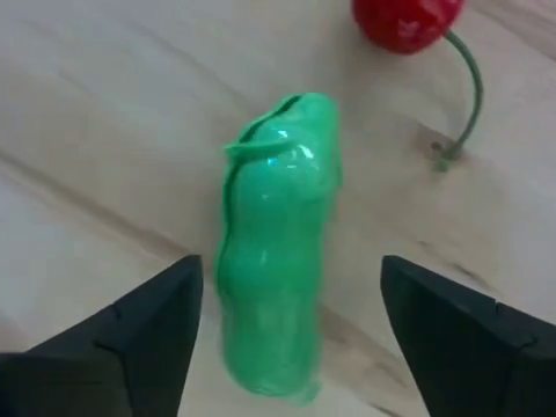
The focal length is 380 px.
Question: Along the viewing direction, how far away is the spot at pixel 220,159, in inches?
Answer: 4.8 inches

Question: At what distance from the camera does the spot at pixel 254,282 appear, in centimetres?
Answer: 9.6 centimetres

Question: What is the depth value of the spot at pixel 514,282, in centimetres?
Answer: 11.8 centimetres

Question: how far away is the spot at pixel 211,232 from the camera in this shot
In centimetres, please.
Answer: 12.6 centimetres

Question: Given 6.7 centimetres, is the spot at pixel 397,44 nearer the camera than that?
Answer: no

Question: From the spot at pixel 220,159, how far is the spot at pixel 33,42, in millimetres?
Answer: 73 millimetres

